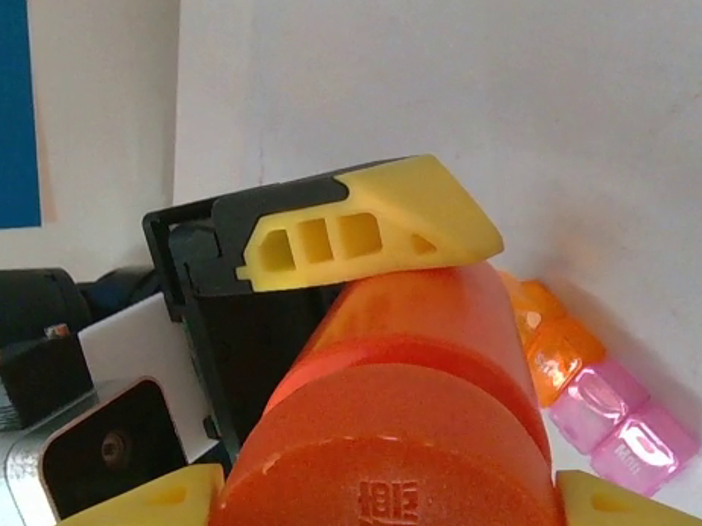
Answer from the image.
camera depth of the spot at pixel [116, 158] (mm) = 730
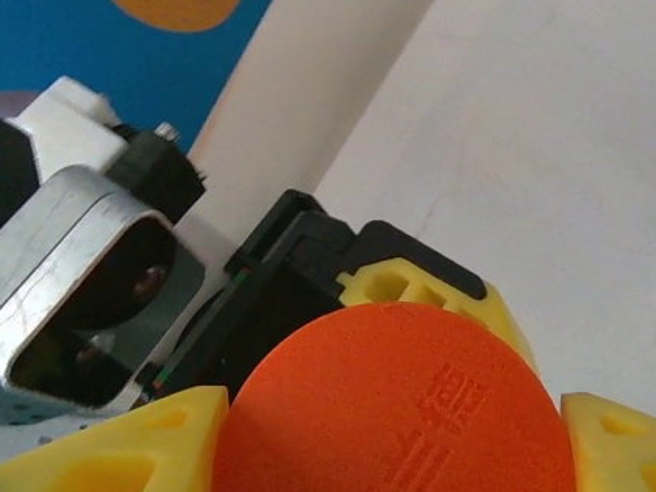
camera depth of the spot at pixel [113, 66] (mm) = 644
